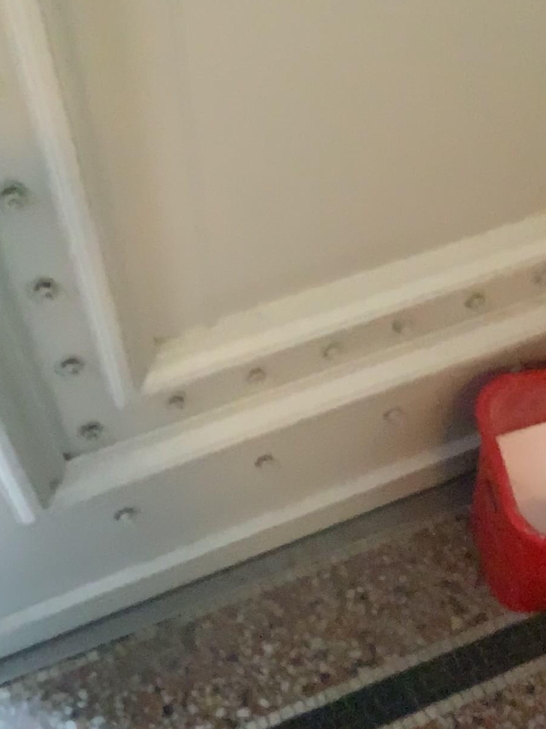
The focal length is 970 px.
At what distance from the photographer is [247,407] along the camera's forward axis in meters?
1.05

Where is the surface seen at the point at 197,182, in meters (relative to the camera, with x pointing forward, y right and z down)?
(0.81, -0.06, -0.15)

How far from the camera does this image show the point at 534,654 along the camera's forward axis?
1219mm

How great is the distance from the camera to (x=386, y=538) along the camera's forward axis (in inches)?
51.9

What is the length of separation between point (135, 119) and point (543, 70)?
1.22 feet

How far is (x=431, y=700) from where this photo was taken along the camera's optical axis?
46.8 inches

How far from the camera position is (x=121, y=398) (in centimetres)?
95

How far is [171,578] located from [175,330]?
443 mm

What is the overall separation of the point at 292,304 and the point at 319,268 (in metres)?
0.05

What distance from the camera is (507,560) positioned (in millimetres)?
1156

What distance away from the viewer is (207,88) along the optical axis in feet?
2.41

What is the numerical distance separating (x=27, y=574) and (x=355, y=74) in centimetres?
69

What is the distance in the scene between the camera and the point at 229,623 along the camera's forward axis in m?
1.26

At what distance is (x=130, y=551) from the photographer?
1.19 m

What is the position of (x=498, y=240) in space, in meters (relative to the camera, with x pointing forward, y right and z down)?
(1.02, 0.24, -0.13)

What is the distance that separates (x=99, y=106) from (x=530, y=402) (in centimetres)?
70

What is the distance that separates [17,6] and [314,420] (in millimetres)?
637

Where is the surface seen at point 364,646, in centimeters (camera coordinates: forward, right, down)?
(123, 12, 36)
